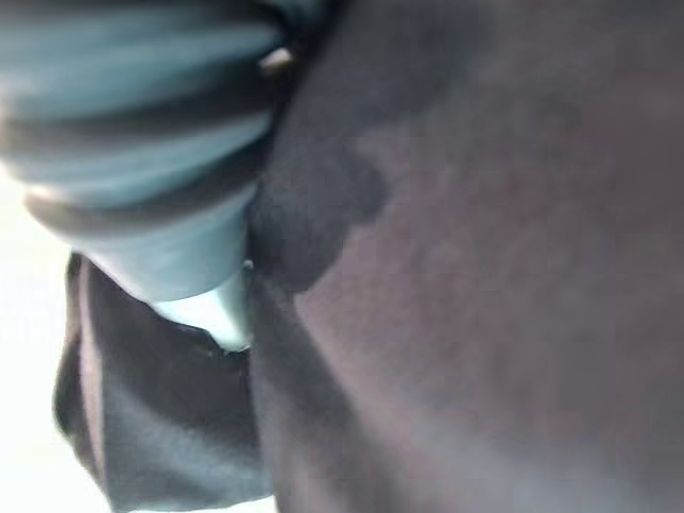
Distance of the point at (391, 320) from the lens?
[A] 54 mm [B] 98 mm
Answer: A
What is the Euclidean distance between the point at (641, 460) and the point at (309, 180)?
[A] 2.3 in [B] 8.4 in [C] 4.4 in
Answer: A
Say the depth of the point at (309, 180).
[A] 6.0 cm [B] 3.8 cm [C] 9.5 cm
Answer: A
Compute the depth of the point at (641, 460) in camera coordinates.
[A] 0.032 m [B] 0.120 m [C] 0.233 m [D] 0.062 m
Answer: A
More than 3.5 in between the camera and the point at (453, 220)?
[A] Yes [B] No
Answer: B
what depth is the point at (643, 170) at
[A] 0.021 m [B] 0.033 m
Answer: B
